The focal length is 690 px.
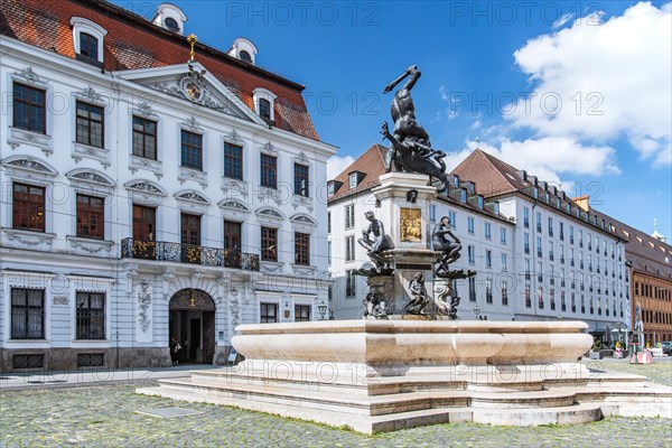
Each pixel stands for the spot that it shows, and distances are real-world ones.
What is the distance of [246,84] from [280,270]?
388 inches

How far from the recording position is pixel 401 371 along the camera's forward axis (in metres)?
11.5

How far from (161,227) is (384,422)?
2298 cm

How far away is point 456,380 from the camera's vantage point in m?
11.2

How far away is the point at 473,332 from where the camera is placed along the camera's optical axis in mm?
11617

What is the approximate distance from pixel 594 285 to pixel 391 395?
71791 mm

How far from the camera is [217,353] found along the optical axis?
105 feet

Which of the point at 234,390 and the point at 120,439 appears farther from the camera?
the point at 234,390

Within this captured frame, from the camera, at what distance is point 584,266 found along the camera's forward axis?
7462cm

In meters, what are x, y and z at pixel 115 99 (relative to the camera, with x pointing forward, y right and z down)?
(29.19, -9.32, -5.29)

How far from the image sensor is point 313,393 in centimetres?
1073

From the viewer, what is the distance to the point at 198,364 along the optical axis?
104 ft

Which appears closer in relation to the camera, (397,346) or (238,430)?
(238,430)

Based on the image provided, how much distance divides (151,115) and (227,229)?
657cm

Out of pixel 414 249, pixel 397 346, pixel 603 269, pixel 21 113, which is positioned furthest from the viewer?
pixel 603 269

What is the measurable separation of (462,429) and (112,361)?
836 inches

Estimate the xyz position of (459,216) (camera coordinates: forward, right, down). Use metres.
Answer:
(54.06, 9.71, -0.57)

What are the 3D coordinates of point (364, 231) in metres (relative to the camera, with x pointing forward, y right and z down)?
(15.23, 0.63, 0.16)

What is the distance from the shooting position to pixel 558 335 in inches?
491

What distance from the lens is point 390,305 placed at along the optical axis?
14430 millimetres

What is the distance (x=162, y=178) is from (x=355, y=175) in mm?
21554

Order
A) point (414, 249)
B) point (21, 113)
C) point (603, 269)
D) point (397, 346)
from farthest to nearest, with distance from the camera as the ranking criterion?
point (603, 269) > point (21, 113) > point (414, 249) > point (397, 346)
